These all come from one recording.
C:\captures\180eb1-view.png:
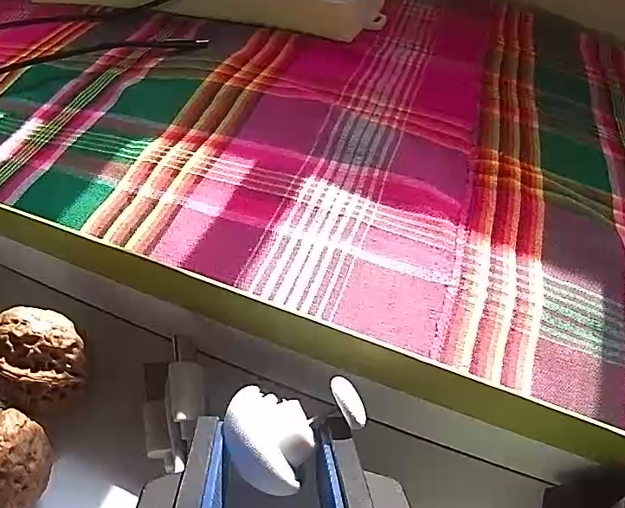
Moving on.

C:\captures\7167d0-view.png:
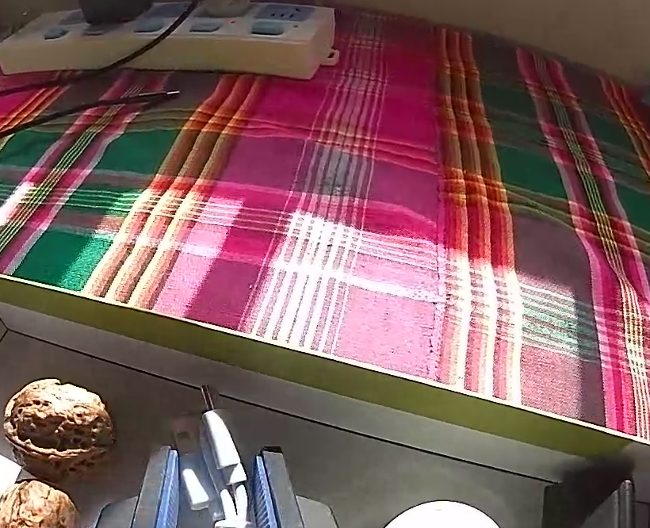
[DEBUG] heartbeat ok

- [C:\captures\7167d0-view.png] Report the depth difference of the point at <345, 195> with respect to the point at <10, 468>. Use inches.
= 3.5
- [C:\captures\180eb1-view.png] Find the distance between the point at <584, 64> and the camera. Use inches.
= 11.9
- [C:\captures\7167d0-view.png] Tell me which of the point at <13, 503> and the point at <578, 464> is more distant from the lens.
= point at <578, 464>
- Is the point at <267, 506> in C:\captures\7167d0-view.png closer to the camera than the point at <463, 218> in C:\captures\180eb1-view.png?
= yes
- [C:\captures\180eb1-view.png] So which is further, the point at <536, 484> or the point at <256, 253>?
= point at <256, 253>
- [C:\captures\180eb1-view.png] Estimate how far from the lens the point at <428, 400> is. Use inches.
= 4.7
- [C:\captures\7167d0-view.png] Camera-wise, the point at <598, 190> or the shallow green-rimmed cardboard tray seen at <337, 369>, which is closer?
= shallow green-rimmed cardboard tray seen at <337, 369>
